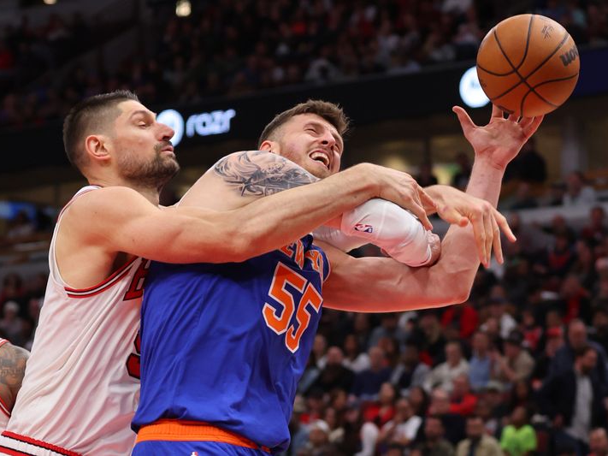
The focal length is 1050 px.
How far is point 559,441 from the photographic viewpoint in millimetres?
11103

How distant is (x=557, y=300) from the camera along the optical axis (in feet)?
44.5

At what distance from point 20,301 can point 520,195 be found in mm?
9358

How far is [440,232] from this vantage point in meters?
18.1

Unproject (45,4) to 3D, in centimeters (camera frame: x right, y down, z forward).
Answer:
(-722, -624, 2943)

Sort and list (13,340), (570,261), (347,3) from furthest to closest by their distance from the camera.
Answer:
(347,3) → (13,340) → (570,261)

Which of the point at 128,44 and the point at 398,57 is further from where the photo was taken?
the point at 128,44

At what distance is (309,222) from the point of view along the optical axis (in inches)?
146

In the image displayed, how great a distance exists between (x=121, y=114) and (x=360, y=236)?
3.76ft

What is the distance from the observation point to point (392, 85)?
1980cm

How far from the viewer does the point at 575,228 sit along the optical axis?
1659 cm

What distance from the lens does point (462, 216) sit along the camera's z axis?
3919mm

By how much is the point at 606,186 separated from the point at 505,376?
7119 millimetres

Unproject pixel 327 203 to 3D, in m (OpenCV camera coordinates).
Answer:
(0.09, -0.09, 3.75)

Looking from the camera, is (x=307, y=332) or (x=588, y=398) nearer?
(x=307, y=332)

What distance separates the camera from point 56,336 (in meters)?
4.07

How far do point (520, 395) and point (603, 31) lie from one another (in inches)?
334

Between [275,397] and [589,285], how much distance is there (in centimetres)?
1083

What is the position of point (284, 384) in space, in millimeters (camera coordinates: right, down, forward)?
(-71, 567, 3813)

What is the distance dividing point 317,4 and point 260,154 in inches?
749

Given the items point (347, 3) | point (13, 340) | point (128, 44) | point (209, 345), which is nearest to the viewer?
point (209, 345)

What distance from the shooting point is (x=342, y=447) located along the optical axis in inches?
507

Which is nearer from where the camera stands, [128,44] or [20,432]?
[20,432]
